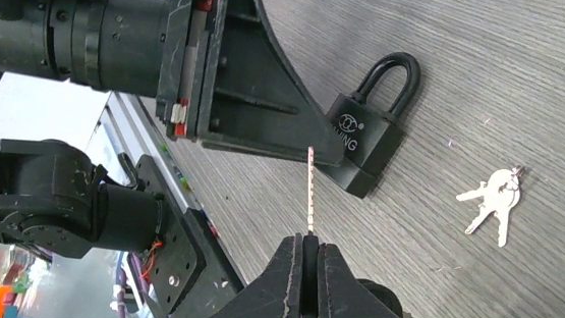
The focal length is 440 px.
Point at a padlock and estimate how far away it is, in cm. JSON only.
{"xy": [366, 127], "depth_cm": 26.9}
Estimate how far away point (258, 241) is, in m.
0.35
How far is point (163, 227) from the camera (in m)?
0.43
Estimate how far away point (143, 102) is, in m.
0.57
